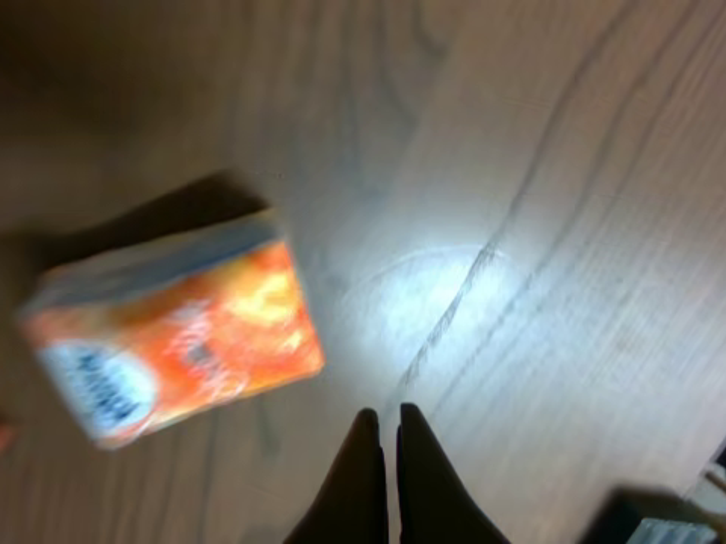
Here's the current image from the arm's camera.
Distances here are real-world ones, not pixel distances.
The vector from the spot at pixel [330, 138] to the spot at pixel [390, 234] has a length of 4.1 centimetres.
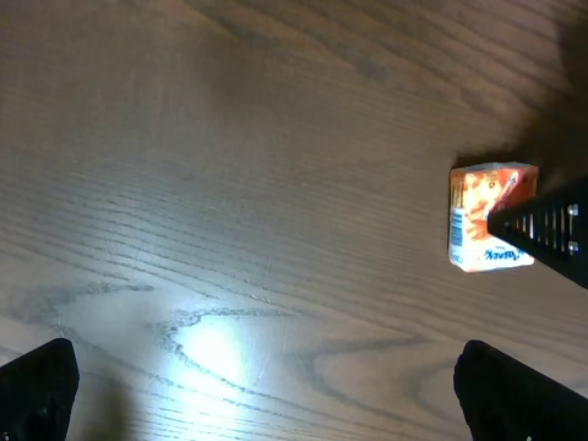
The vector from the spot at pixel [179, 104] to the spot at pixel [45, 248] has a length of 13.4 centimetres.
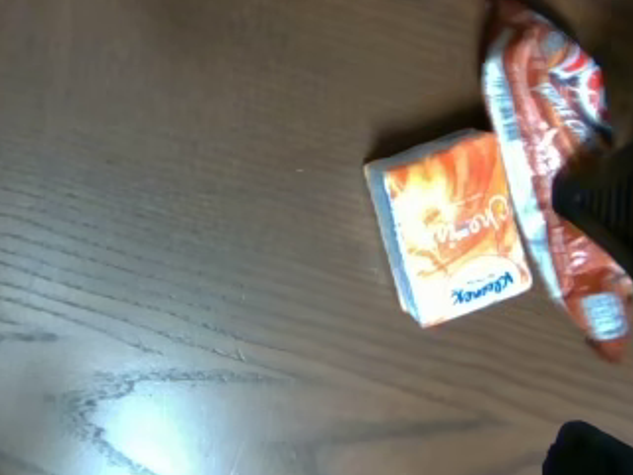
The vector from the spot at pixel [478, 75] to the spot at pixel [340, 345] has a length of 13.7 centimetres.
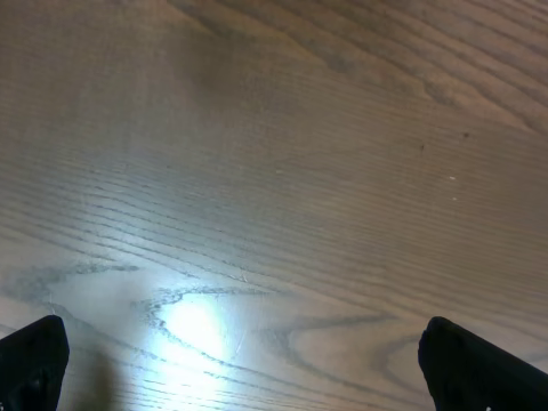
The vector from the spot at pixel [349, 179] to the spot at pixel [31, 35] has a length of 24.6 centimetres.
